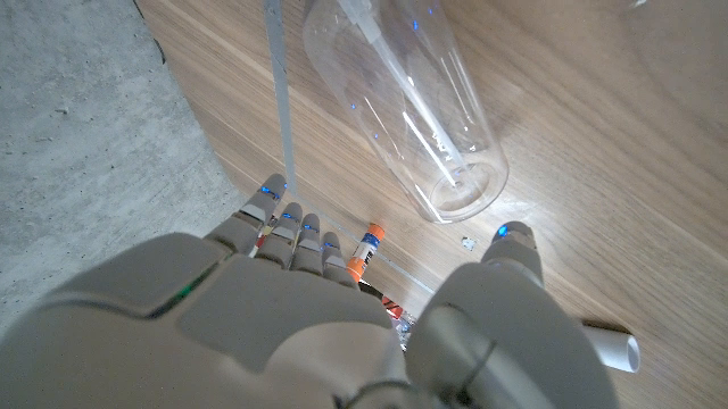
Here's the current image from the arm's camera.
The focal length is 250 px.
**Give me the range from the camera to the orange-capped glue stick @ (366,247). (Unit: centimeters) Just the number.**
38.1

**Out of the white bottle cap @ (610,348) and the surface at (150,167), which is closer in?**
white bottle cap @ (610,348)

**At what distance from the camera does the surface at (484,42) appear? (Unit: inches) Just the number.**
5.6

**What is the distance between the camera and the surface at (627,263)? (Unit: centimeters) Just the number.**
20.0

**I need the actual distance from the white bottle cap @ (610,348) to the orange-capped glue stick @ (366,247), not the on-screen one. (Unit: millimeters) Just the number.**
285

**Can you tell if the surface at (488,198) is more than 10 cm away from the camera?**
Yes.

